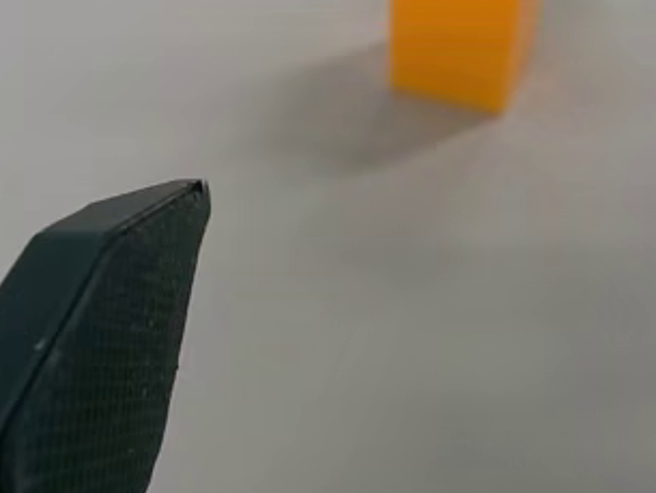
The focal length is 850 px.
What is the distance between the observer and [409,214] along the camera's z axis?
0.179 meters

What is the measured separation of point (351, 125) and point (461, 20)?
36 millimetres

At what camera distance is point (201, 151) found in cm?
19.8

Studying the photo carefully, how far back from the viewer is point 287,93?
0.688 ft

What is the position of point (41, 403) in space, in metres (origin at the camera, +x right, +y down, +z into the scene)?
(-0.020, 0.011, 0.066)

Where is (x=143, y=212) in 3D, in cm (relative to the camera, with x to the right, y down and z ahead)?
(-1.8, -0.4, 8.5)

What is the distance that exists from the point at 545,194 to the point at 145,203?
0.109 meters

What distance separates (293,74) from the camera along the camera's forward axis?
21.5cm

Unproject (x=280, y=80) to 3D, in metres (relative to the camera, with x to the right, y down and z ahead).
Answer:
(-0.012, -0.042, 0.213)

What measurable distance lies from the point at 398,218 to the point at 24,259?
110mm

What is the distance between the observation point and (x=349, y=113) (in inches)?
7.99

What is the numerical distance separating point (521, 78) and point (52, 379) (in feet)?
0.534

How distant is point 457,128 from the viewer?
0.196 m

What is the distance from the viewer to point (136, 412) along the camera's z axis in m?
0.081

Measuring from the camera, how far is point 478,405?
14.2cm

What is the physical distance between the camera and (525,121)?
0.641 ft
